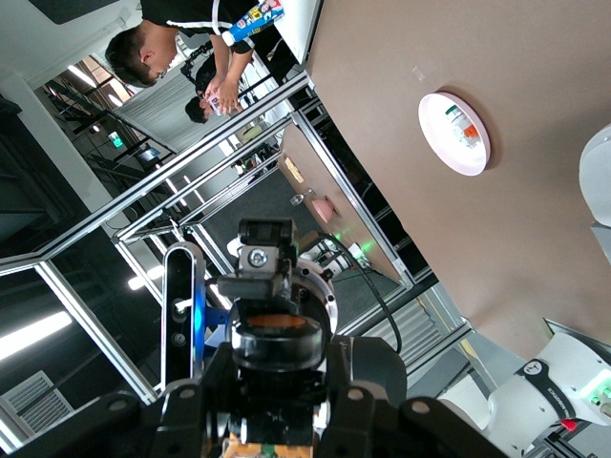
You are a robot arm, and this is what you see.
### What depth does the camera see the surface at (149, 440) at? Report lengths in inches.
It's roughly 4.1 in from the lens.

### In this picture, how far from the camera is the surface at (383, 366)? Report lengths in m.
About 0.312 m from the camera.

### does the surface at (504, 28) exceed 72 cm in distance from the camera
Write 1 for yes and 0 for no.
0

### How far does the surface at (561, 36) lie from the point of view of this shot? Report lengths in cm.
It's about 41.6 cm away.

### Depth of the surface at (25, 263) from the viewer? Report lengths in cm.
Maybe 121.6 cm.

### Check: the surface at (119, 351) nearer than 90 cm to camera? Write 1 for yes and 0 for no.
0

